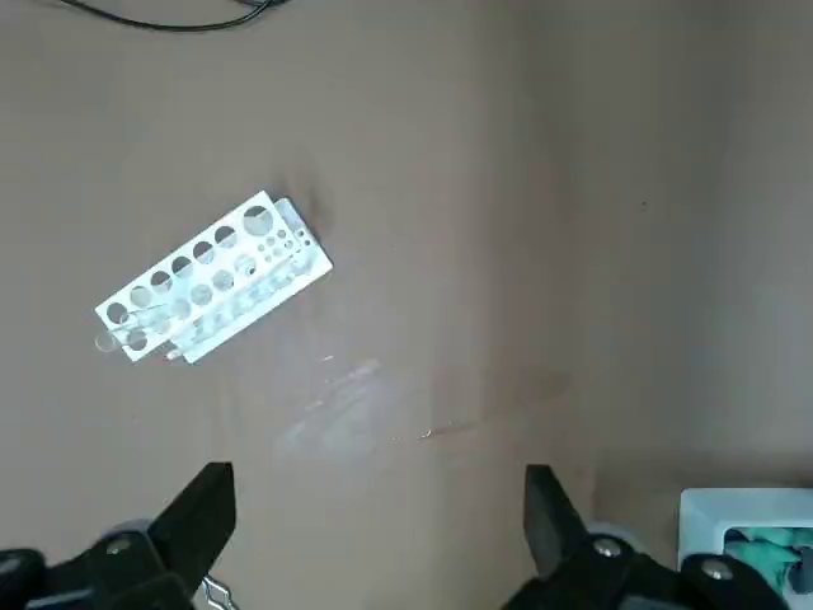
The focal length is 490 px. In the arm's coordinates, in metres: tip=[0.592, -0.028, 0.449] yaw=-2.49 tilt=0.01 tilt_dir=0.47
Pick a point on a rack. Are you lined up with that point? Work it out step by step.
Rack: at (210, 291)
Spot straight below the gripper: (411, 307)
Offset right in the image ≈ -0.204 m
Offset up in the image ≈ 0.030 m
Image right, in the arm's axes = (cos(yaw), sin(yaw)) = (cos(-2.49), sin(-2.49)) = (-0.795, -0.606)
Image up, in the arm's axes = (-sin(yaw), cos(yaw)) = (0.606, -0.795)
Move = offset right × image right + offset up × image up = -0.204 × (-0.795, -0.606) + 0.030 × (0.606, -0.795) = (0.180, 0.100) m
Target = tip + move = (0.592, -0.028) + (0.180, 0.100) = (0.772, 0.072) m
Distance to move = √(0.180² + 0.100²) = 0.206 m
Lined up (within 0.02 m)? 0.206 ≥ 0.02, so no
